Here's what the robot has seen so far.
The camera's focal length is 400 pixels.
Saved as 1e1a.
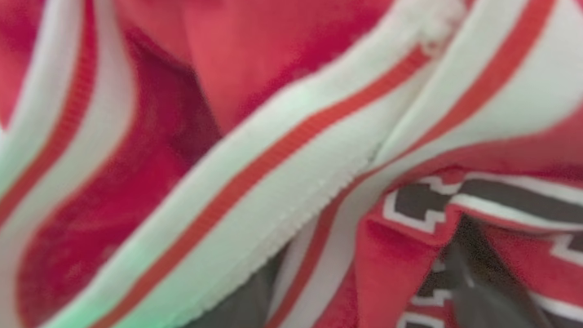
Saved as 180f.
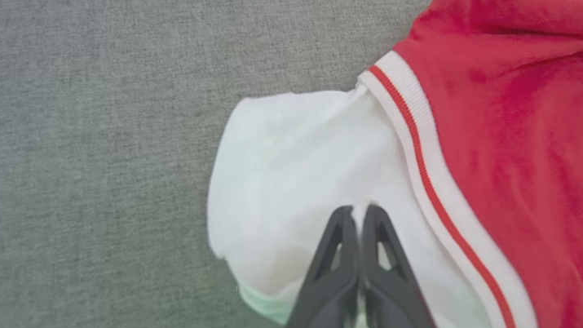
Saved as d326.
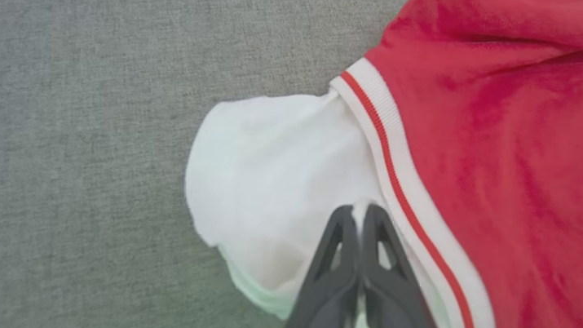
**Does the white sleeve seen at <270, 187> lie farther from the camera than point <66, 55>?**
no

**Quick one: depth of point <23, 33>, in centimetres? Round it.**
18 cm or so.

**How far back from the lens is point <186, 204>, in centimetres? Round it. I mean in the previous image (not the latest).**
Somewhere near 15 cm.

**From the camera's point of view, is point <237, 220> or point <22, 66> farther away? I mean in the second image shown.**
I'd go with point <22, 66>.

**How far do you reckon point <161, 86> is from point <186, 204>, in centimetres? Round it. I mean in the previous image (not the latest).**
That's roughly 5 cm.

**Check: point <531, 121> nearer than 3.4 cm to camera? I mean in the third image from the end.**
no

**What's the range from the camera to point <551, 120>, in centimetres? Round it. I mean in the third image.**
Maybe 15 cm.

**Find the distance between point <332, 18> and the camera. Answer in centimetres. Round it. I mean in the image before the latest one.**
I'd estimate 17 cm.

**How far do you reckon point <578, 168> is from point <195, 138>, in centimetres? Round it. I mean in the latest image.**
Approximately 15 cm.

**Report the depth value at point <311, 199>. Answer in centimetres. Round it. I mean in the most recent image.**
Roughly 12 cm.

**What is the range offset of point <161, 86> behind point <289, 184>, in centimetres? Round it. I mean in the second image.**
Looks like 3 cm.

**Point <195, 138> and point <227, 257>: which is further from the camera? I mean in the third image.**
Point <195, 138> is farther.

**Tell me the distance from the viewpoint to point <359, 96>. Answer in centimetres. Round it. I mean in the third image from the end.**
It's 6 cm away.

